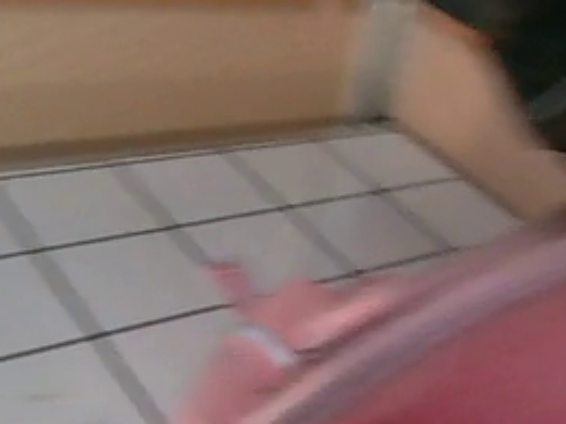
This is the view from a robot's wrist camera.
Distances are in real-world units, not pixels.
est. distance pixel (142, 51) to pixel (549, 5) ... 66.2 cm
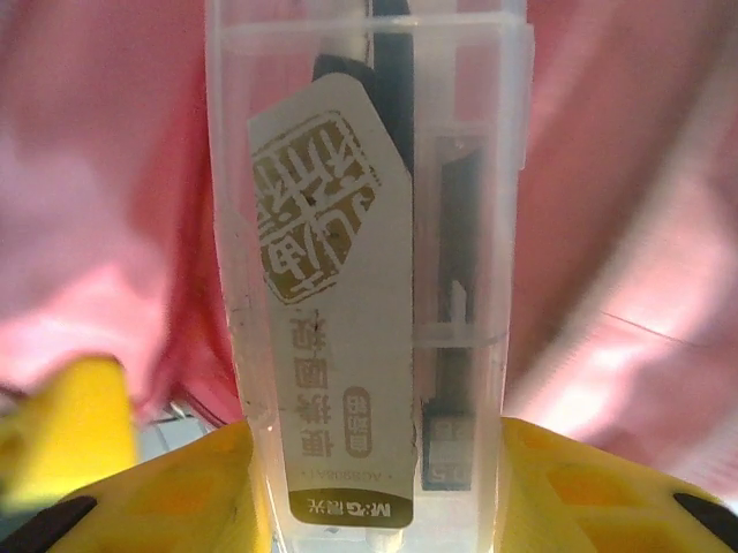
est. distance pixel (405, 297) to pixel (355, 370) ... 1.5 cm
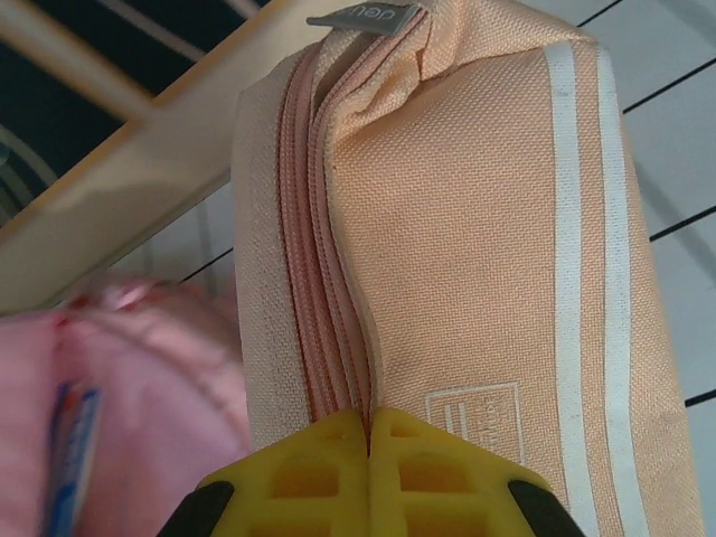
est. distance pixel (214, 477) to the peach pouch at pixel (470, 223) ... 8.7 cm
